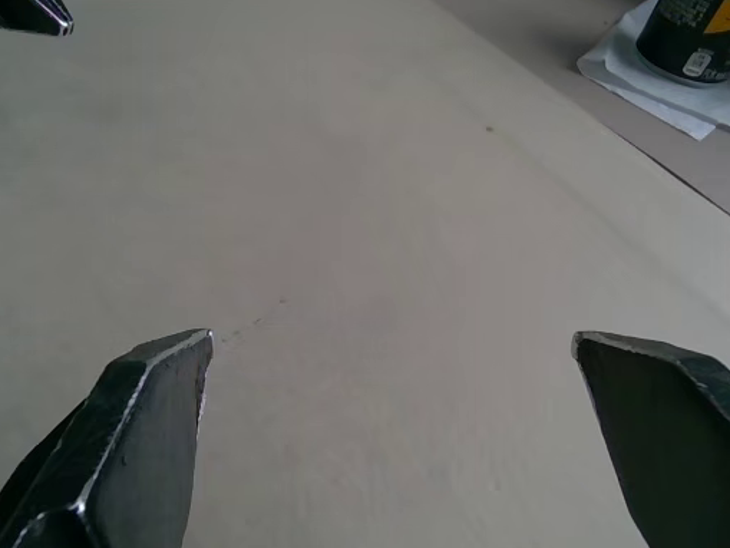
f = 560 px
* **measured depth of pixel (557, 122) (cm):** 27
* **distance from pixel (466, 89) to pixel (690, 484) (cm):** 24
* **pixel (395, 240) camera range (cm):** 20
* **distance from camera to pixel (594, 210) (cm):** 23
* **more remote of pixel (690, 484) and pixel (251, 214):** pixel (251, 214)
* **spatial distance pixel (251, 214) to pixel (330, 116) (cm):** 7
